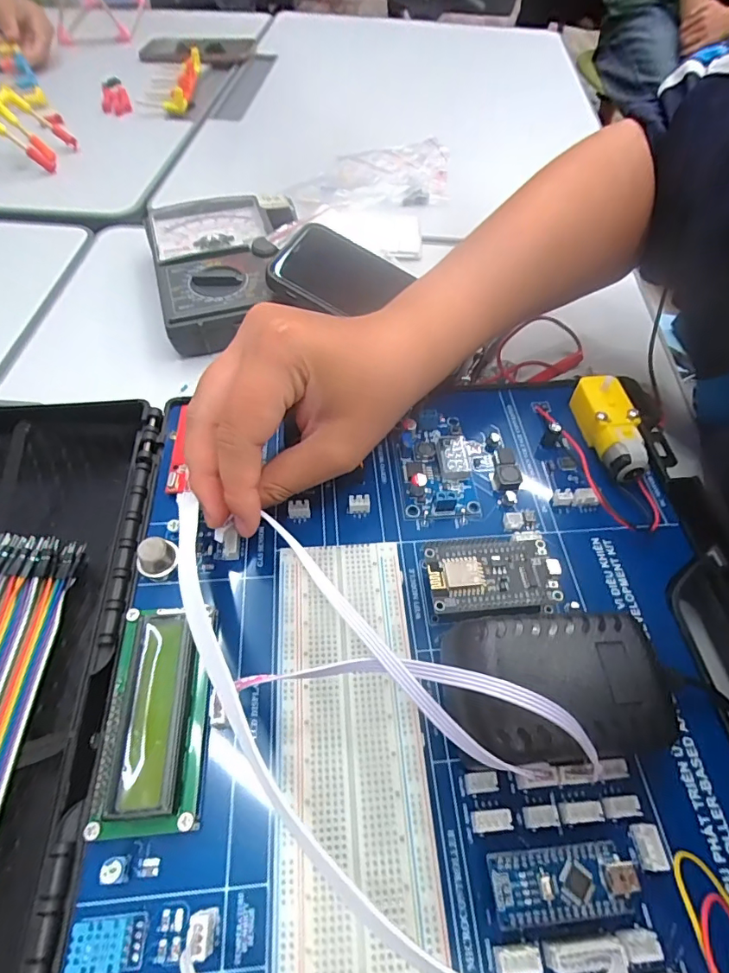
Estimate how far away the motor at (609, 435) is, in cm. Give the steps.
Edge pixels: (586, 376), (637, 477)
Actual size ≈ 6.2 cm
Size in the image = √((637 - 586)² + (477 - 376)²) = 113 px
Focal length ≈ 480 px
Distance from the camera = focal length · actual size / size in the image = 480 · 6.2 / 113 = 26.3 cm
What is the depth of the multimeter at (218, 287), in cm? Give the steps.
Edge pixels: (208, 199), (208, 355)
Actual size ≈ 12.5 cm
Size in the image = 355 - 199 = 156 px
Distance from the camera = focal length · actual size / size in the image = 480 · 12.5 / 156 = 38.5 cm
